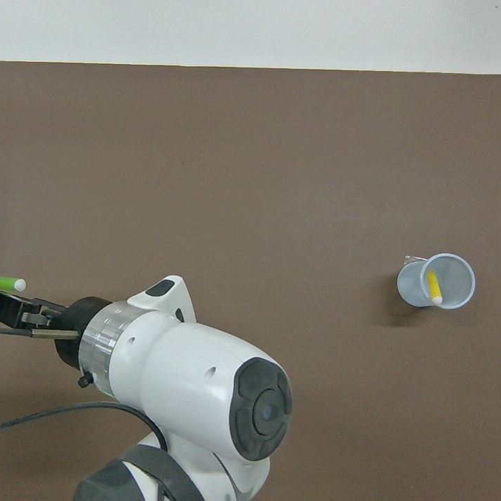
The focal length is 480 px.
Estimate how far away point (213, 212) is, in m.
0.89
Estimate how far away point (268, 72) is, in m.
0.94
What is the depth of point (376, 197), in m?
0.90
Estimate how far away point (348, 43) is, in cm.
94.9
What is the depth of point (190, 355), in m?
0.35
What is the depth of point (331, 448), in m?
0.83
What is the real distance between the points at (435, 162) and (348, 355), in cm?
40.9
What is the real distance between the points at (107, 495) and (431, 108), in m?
0.92
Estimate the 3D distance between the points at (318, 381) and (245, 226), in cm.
30.9
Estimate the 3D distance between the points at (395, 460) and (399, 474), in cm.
2.4
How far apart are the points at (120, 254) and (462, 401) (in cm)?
67.1
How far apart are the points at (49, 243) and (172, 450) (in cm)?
58.7
